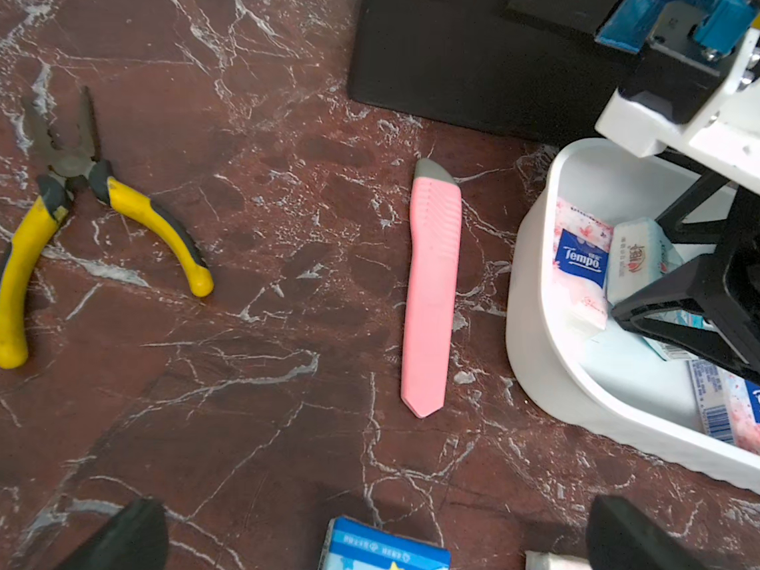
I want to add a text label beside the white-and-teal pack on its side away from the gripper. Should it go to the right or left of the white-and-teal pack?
right
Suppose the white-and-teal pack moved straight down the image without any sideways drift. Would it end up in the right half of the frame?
yes
